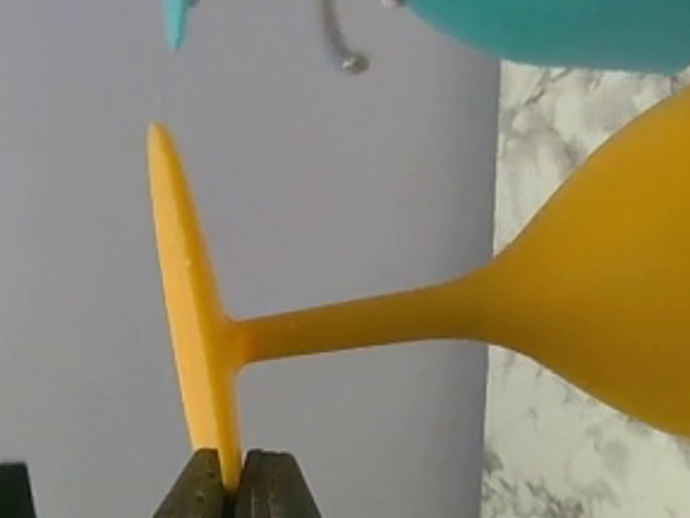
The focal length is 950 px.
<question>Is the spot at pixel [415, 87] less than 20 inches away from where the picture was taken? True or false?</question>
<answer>False.</answer>
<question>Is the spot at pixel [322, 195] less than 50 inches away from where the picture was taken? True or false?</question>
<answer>True.</answer>
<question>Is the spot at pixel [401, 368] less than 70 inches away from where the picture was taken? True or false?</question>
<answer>True.</answer>
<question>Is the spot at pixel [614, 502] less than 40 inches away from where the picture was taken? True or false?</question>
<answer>True.</answer>
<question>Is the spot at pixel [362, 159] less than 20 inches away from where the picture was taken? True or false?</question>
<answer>False.</answer>
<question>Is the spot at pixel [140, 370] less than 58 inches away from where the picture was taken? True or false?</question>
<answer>True.</answer>
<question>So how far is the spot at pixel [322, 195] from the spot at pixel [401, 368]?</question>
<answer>As the crow flies, the spot at pixel [322, 195] to the spot at pixel [401, 368] is 5.9 inches.</answer>
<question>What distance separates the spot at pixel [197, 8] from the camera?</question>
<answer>Looking through the camera, the spot at pixel [197, 8] is about 28.3 inches away.</answer>
